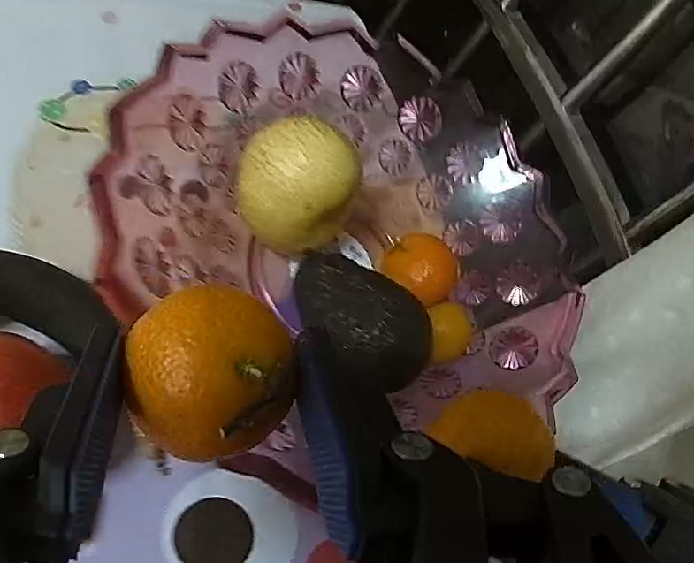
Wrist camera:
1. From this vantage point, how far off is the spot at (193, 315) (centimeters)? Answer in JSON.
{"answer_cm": 10.8}
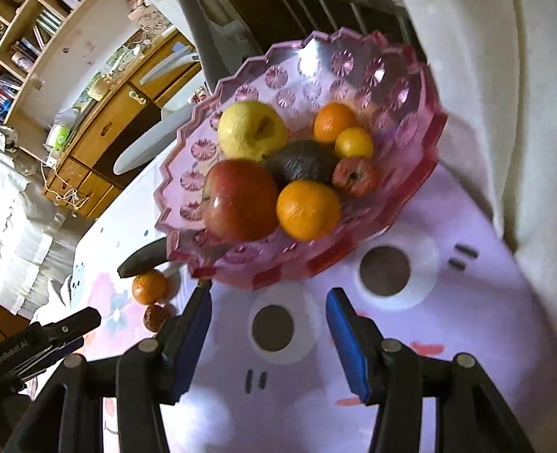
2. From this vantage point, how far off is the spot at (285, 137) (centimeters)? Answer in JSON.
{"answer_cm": 25.6}
